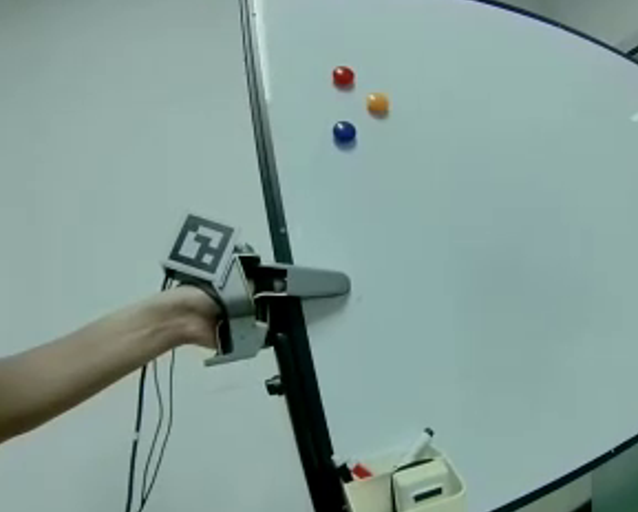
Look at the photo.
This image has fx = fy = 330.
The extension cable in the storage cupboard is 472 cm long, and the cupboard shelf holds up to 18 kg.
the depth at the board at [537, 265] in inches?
15.9 inches
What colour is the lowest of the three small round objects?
The lowest one is blue.
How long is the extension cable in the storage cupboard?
The extension cable is 472 cm long.
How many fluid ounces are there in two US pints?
There are 32 US fluid ounces in two US pints.
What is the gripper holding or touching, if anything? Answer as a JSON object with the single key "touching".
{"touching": "the dark edge frame of the whiteboard"}
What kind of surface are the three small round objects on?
They are on a whiteboard.
